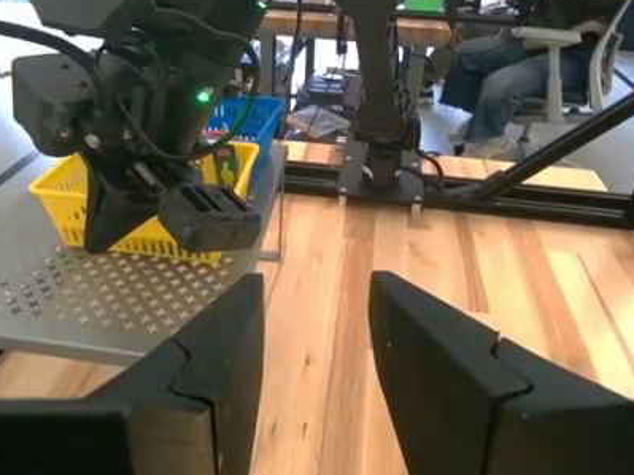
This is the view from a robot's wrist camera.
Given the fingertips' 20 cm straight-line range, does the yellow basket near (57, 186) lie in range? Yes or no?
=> no
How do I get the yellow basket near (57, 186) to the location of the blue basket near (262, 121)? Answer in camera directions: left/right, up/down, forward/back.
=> right by 15.6 cm; up by 7.0 cm; forward by 12.2 cm
